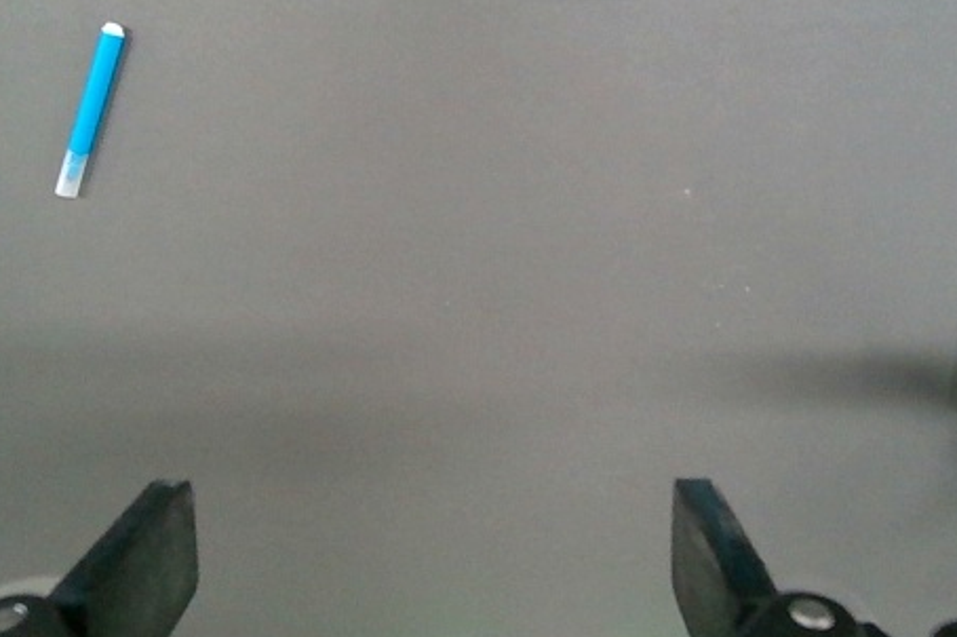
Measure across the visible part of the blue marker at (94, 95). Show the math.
Real size ~ 13.6 cm
Opposite edges: (65, 197), (116, 23)
Size in pixels = sqrt((116 - 65)**2 + (197 - 23)**2) = 181 px
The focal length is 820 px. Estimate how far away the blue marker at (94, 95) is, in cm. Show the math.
Depth = focal length * real size / size in pixels = 820 * 13.6 / 181 = 61.6 cm
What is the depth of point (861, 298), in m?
0.599
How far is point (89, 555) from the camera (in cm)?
12.2
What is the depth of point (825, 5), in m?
0.563
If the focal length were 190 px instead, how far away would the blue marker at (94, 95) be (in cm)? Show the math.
Depth = focal length * real size / size in pixels = 190 * 13.6 / 181 = 14.3 cm
